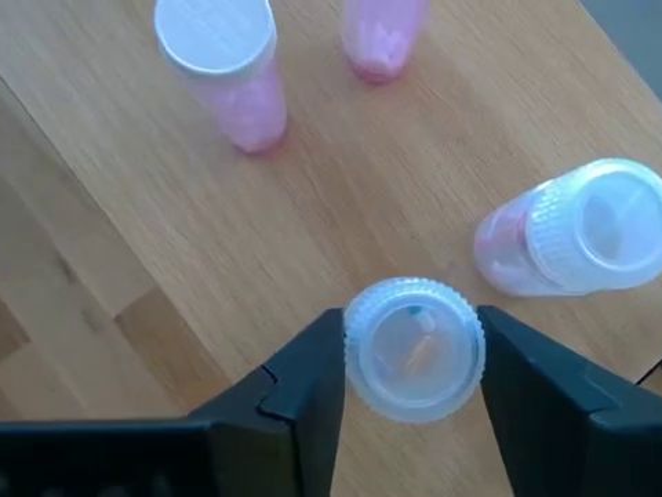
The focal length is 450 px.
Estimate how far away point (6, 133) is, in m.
0.284
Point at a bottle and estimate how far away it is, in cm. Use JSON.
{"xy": [579, 239], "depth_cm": 10.1}
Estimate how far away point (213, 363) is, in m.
0.286
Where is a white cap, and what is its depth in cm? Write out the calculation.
Location: (414, 332)
Endpoints: (415, 278), (415, 421)
Apparent span = 421 - 278 = 143 px
Real span ≈ 3.1 cm
Distance from the camera = focal length × real span / apparent span = 450 × 3.1 / 143 = 9.8 cm
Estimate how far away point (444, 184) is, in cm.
16.6
